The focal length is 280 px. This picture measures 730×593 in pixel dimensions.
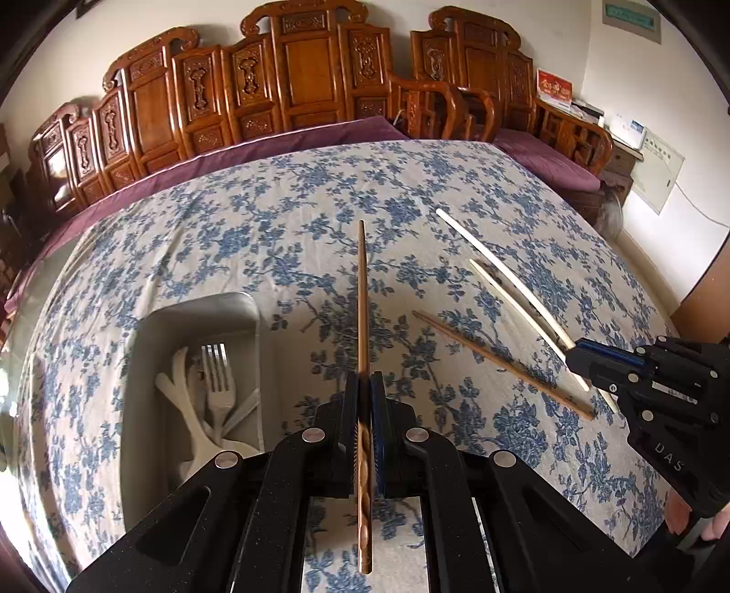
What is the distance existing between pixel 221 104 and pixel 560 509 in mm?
1322

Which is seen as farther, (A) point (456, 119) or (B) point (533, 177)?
(A) point (456, 119)

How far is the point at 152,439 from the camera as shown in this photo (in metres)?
0.163

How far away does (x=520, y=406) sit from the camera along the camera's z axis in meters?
0.200

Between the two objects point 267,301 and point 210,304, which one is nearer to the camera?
point 210,304

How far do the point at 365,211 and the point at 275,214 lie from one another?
0.126 metres

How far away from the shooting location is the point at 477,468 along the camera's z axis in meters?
0.070

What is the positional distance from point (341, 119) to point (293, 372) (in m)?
1.131

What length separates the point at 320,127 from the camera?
3.043ft

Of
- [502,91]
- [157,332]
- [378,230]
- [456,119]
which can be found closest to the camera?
[157,332]

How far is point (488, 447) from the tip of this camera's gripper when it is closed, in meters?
0.130

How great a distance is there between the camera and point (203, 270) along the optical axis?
0.301 metres

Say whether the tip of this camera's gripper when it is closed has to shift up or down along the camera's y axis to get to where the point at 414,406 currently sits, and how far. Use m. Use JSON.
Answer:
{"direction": "down", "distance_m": 0.039}

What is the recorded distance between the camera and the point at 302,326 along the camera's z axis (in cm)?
25.2

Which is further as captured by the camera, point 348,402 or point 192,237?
point 192,237

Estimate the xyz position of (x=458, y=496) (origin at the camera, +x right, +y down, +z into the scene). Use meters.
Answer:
(0.023, 0.045, 0.055)

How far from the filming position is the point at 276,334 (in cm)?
24.7

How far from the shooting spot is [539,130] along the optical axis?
3.409 feet

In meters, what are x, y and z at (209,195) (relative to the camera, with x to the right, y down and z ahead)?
(-0.277, -0.205, 0.417)

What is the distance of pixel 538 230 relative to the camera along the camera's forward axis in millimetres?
347

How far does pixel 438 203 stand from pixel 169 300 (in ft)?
1.245

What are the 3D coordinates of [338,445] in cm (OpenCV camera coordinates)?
(-0.8, 4.1, 7.8)

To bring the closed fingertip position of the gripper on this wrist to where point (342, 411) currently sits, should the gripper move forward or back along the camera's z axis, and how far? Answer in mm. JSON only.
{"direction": "back", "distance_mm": 37}

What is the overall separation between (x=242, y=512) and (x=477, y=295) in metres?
0.272

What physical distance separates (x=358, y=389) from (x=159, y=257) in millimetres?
375

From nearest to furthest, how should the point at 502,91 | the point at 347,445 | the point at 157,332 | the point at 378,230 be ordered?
the point at 347,445 → the point at 157,332 → the point at 378,230 → the point at 502,91

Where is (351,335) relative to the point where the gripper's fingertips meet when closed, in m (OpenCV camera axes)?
(-0.012, -0.013, 0.116)
